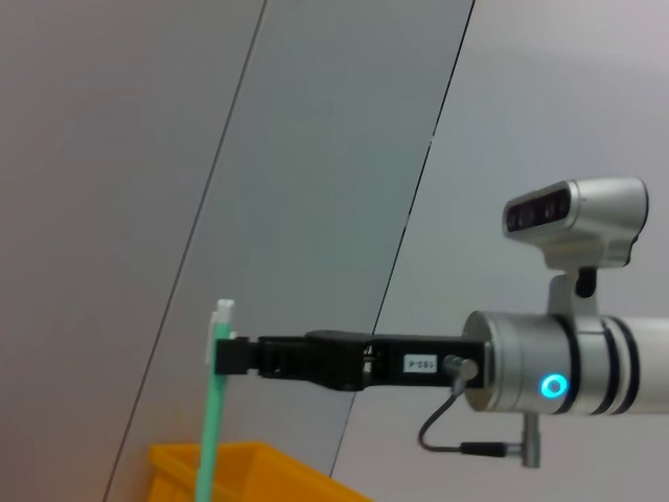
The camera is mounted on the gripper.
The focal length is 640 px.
Which one is closer up, pixel (650, 441) or pixel (31, 291)? Answer in a sentence. Pretty sure it's pixel (31, 291).
Identify whichever of pixel (387, 237) and pixel (72, 292) lies farther from the camera. Tell me briefly. Pixel (387, 237), I'd say.
How long would a straight line from pixel (387, 237) to pixel (72, 292) be? No need to be exact. Answer in a sentence. My estimate is 46 cm.
